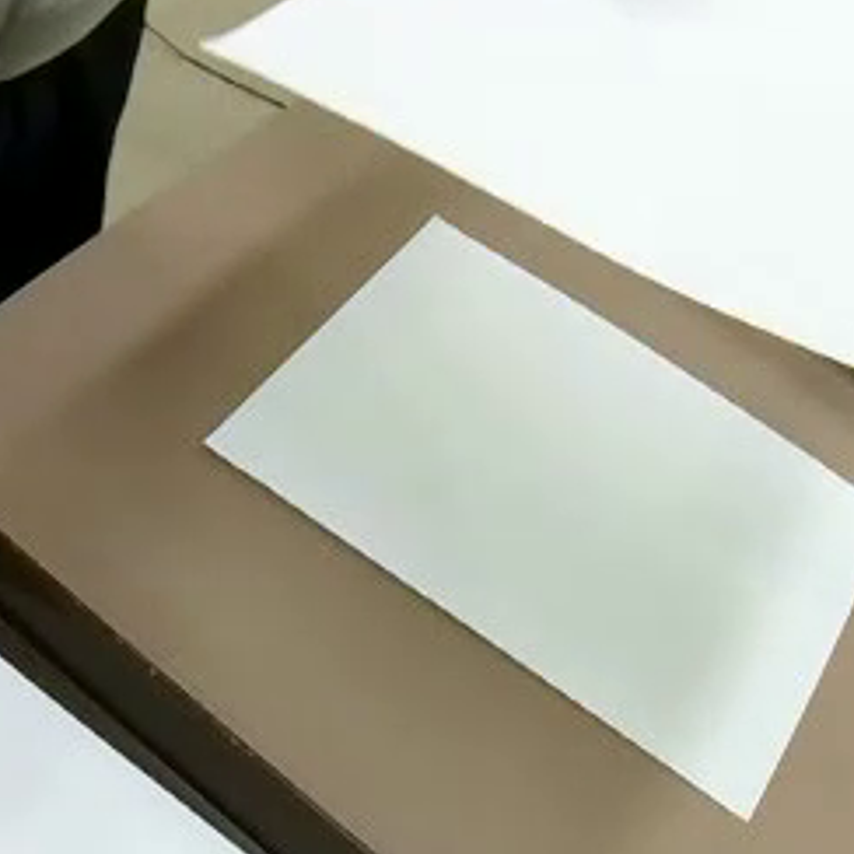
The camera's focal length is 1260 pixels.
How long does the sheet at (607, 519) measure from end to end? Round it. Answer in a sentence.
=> Along its longest axis, the sheet at (607, 519) measures 12 inches.
